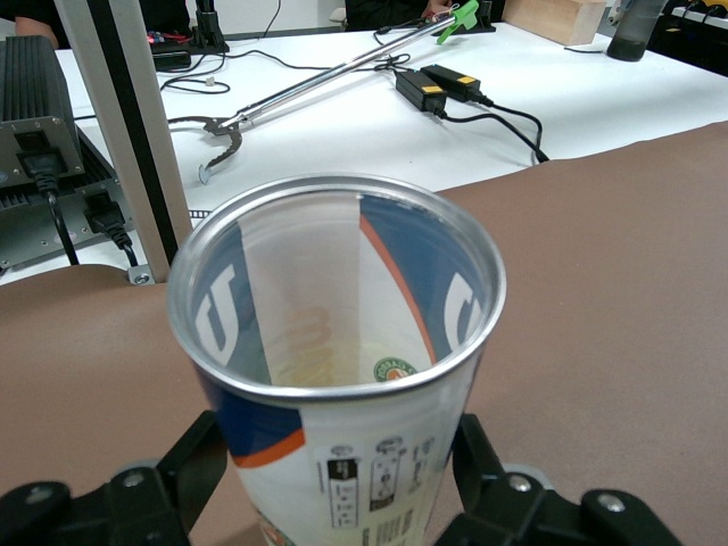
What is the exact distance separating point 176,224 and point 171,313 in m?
0.25

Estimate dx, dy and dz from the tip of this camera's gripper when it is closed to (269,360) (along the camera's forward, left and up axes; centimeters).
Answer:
(0.8, 2.8, 3.0)

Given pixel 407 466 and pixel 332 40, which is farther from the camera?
pixel 332 40

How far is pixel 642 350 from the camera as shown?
1.164 ft

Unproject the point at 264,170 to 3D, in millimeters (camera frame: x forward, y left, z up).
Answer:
(542, 127, 133)

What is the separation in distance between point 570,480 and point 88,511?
0.27 meters

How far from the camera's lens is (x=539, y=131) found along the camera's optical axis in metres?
0.66

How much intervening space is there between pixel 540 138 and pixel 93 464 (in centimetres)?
65.4

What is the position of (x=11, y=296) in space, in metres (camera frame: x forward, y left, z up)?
(0.344, 0.280, -0.014)

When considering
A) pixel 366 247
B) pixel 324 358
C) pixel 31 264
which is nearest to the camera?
pixel 366 247

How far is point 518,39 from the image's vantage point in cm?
105.9

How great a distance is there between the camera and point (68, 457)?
262mm

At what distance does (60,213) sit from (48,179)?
0.03m

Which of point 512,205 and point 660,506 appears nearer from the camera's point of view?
point 660,506

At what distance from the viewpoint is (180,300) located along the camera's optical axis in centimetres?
11.1

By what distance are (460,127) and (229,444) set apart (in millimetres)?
634

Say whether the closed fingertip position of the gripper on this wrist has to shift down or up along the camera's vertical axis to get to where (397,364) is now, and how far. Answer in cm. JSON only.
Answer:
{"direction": "up", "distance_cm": 2.6}

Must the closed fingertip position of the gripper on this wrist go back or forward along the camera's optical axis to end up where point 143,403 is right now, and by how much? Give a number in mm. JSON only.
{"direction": "forward", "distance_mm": 126}

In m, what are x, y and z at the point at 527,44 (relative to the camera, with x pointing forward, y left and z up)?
(1.022, -0.374, 0.545)

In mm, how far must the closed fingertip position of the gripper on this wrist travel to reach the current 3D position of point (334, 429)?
75

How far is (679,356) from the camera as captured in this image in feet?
1.16

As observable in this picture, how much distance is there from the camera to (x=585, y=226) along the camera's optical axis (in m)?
0.48

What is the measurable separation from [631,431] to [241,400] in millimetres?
303

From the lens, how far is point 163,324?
1.101 feet

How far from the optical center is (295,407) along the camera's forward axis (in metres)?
0.09

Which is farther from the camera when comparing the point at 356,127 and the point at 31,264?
the point at 356,127

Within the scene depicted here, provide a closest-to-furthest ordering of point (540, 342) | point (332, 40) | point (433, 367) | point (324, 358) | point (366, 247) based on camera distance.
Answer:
point (433, 367) < point (366, 247) < point (324, 358) < point (540, 342) < point (332, 40)
